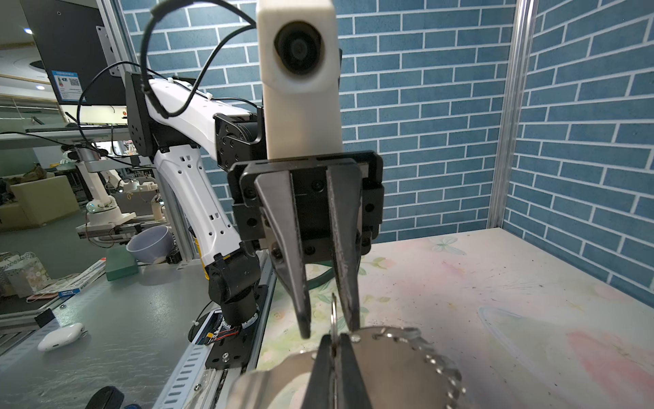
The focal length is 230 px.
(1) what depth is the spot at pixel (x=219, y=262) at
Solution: Roughly 394 mm.
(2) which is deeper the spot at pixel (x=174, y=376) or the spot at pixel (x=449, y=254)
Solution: The spot at pixel (x=449, y=254).
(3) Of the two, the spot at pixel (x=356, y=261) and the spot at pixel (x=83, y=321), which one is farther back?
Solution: The spot at pixel (x=83, y=321).
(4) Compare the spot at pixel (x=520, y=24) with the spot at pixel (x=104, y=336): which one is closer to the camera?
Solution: The spot at pixel (x=104, y=336).
